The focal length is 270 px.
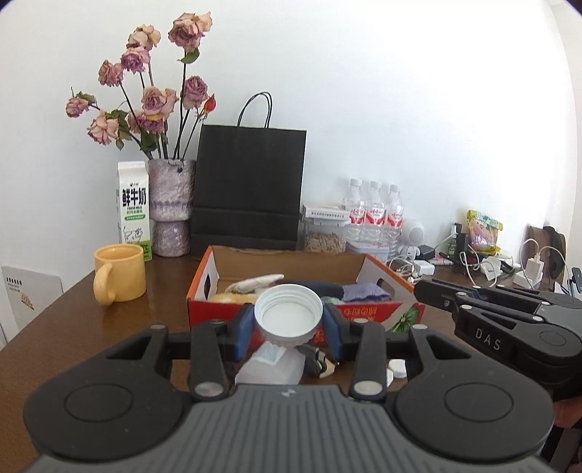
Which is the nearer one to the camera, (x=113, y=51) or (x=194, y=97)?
(x=194, y=97)

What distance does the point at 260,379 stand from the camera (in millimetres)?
204

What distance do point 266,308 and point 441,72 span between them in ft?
3.248

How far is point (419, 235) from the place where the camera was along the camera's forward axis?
748mm

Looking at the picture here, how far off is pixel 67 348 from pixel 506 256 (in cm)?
131.4

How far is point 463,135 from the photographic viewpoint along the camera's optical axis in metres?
0.753

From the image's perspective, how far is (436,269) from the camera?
732 millimetres

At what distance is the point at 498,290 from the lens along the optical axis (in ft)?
0.543

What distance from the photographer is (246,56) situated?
629 mm

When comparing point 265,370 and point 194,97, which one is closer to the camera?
point 265,370

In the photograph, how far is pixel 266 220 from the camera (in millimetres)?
641

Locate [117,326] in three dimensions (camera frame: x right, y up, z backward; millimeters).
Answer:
(-254, -122, -330)

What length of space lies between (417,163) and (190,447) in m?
0.886

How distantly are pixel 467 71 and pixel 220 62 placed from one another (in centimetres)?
86.6

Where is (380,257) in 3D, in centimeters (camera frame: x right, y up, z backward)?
(23.6, -3.5, -67.7)

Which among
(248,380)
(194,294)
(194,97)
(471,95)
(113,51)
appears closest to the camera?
(248,380)

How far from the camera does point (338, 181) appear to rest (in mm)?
750

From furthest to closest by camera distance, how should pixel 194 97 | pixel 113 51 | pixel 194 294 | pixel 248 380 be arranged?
pixel 113 51 → pixel 194 97 → pixel 194 294 → pixel 248 380

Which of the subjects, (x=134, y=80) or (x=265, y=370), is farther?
(x=134, y=80)

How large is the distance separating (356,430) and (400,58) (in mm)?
951

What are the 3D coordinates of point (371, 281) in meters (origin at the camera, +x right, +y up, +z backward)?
(0.165, -0.076, -0.527)

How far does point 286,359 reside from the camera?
22.8cm

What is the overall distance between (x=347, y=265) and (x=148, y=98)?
1.793ft
